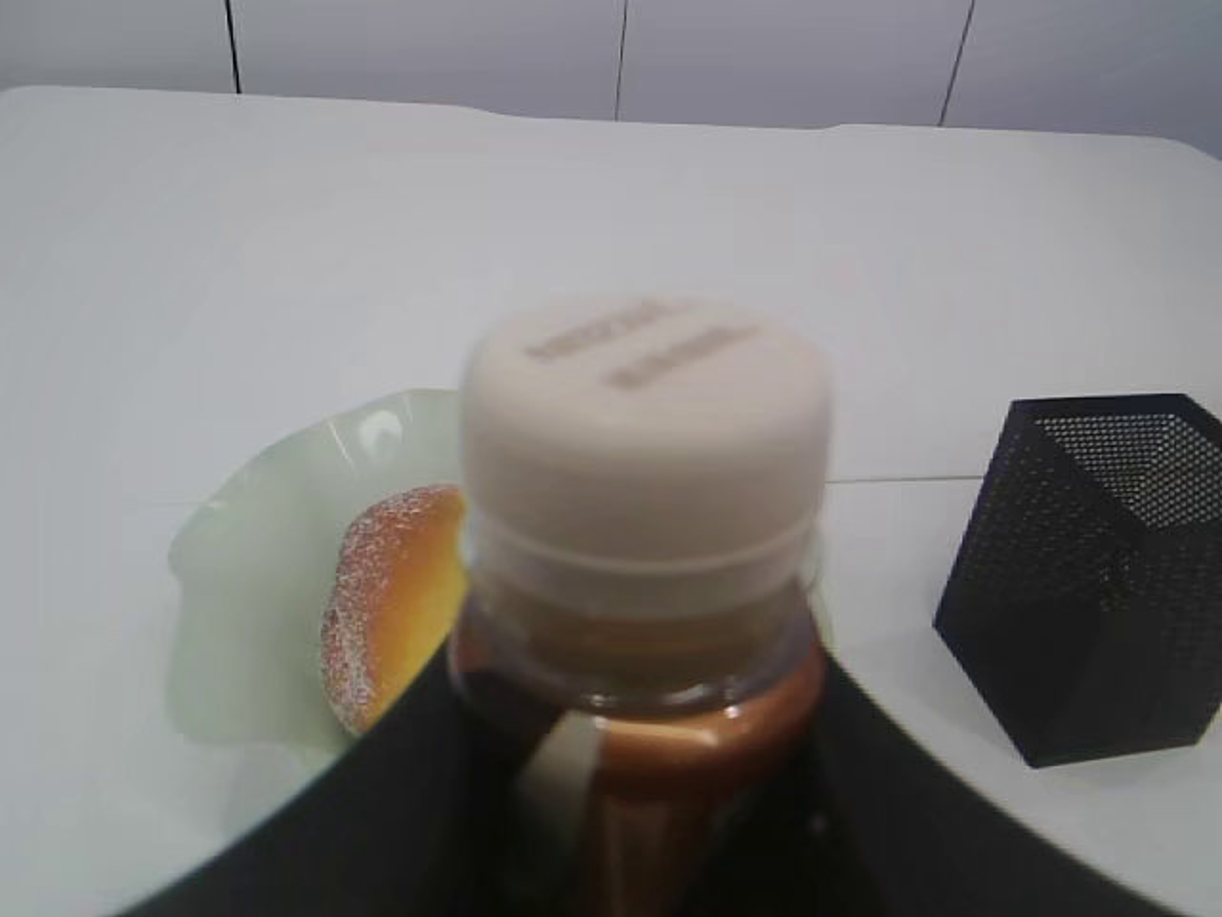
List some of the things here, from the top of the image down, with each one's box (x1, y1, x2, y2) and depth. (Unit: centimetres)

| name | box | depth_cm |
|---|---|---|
| light green plate | [168, 392, 458, 808] | 33.3 |
| black mesh pen holder | [936, 395, 1222, 766] | 30.7 |
| brown bread bun | [321, 485, 466, 736] | 30.5 |

